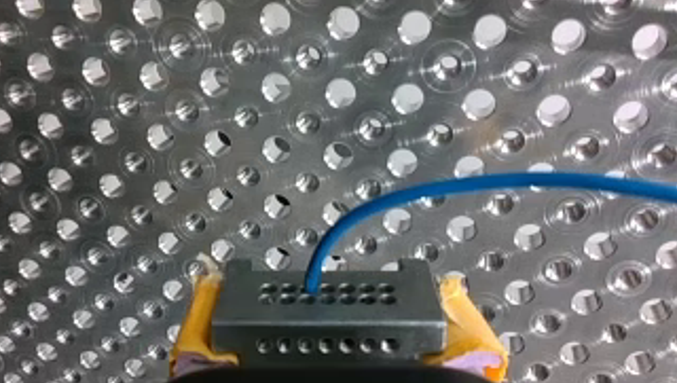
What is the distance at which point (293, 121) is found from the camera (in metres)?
0.197

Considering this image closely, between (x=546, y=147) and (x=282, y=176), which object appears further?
(x=282, y=176)

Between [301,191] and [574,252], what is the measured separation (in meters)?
0.086

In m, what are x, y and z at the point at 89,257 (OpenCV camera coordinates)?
(-0.093, 0.025, 0.235)

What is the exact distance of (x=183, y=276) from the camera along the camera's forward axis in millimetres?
230

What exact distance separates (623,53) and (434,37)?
0.049 m

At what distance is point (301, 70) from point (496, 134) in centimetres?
6.0

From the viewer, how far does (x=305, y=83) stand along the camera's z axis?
19.2cm

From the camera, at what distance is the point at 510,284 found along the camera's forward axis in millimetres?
205

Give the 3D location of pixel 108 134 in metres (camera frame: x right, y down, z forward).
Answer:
(-0.077, -0.019, 0.212)

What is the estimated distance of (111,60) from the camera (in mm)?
202

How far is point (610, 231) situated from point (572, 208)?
0.043ft

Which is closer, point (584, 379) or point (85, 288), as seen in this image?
point (584, 379)

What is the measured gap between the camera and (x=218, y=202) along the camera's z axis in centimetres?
21.6

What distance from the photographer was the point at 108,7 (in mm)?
195

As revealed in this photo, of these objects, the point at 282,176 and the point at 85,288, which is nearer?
the point at 282,176

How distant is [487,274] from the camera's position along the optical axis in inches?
8.07
